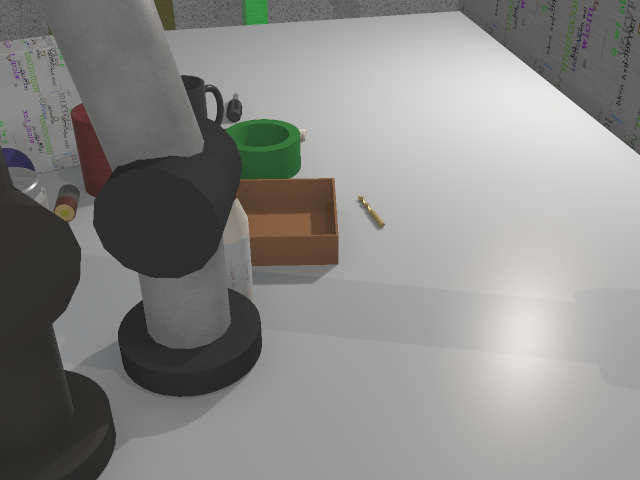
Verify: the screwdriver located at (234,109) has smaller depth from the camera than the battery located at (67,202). No
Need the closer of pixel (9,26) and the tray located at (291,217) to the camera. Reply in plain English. Looks like the tray located at (291,217).
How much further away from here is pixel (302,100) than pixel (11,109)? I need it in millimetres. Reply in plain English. 272 mm farther.
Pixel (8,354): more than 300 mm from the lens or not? Yes
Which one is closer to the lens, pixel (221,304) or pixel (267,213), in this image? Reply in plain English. Pixel (221,304) sits closer.
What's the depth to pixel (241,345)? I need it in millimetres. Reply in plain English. Around 680 mm.
